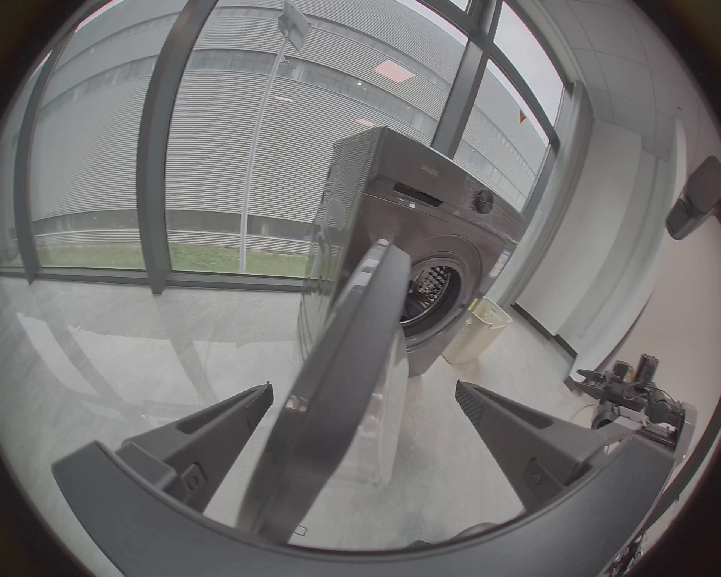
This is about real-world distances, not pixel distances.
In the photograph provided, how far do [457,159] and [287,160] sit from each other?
1.021 meters

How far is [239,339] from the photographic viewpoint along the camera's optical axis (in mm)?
784

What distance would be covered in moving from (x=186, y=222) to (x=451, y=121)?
5.192 feet

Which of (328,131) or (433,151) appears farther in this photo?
(328,131)

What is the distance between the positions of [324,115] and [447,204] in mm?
830

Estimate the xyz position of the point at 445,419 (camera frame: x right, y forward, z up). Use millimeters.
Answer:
(390, 739, -599)

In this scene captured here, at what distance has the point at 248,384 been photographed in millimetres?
632

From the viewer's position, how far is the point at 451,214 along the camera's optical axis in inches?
15.63

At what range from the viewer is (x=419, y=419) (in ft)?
2.354

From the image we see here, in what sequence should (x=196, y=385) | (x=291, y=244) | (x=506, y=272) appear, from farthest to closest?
1. (x=506, y=272)
2. (x=291, y=244)
3. (x=196, y=385)

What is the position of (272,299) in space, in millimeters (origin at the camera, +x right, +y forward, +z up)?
(-511, 1076, -64)

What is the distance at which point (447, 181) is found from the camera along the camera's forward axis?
1.139 feet

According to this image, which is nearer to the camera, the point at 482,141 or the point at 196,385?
the point at 196,385

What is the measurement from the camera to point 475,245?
48.8 centimetres

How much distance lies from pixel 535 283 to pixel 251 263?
3072 mm

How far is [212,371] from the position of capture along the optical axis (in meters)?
0.613

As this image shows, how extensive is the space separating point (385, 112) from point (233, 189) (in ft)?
2.887

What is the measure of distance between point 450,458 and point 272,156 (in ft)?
5.083

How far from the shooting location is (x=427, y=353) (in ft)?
2.560

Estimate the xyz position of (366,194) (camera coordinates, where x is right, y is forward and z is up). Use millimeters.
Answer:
(12, 325, 165)

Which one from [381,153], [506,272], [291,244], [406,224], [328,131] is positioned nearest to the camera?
[381,153]

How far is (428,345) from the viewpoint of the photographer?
2.410ft
